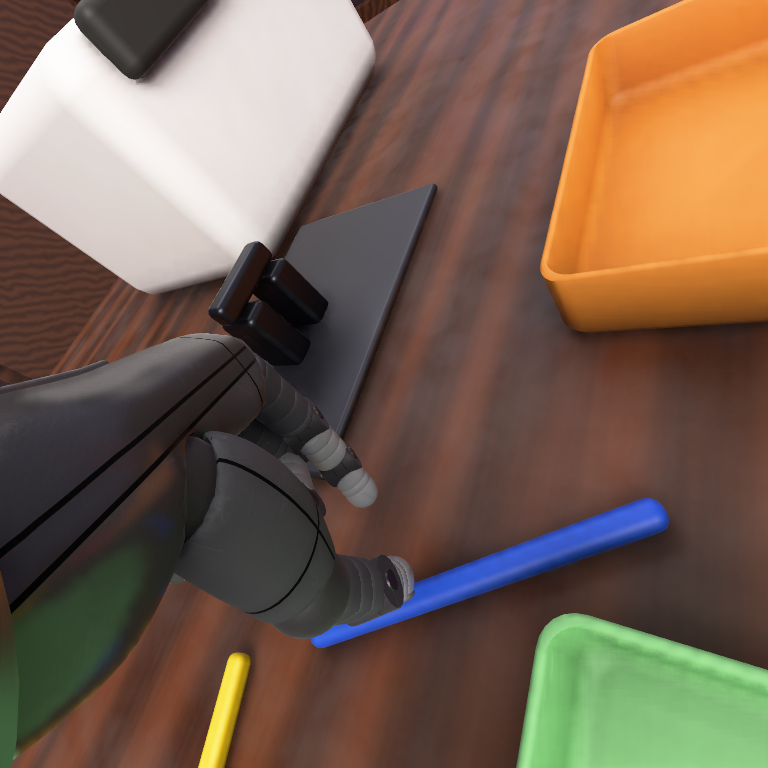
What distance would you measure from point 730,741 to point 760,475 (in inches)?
2.58

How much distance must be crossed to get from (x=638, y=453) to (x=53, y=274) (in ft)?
5.526

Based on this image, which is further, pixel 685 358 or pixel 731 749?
pixel 685 358

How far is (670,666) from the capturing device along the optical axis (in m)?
0.110

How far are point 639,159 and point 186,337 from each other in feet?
0.691

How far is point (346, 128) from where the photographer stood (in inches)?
17.13

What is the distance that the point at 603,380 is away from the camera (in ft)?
0.534

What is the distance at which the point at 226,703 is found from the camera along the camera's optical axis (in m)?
0.172

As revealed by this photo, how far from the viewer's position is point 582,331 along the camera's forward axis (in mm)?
174

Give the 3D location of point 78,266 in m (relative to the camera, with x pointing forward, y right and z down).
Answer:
(1.422, -0.973, -0.374)

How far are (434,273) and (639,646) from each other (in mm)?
195

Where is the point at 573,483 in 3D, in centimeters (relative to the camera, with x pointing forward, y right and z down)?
(15.0, 6.4, 3.3)

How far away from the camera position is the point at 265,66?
34.4 centimetres

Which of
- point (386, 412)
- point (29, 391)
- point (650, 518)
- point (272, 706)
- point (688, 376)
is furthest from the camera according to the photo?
point (386, 412)

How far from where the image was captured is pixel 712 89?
200mm

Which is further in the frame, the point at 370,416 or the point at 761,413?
the point at 370,416

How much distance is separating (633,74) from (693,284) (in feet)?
0.494

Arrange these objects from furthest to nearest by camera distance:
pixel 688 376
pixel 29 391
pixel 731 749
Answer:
pixel 688 376, pixel 731 749, pixel 29 391

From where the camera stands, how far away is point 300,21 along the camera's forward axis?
0.371m

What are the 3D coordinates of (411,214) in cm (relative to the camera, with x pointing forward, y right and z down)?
(28.0, 1.7, -10.6)

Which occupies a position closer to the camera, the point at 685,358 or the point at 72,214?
the point at 685,358

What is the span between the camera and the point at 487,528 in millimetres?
159

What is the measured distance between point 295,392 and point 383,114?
0.362 m
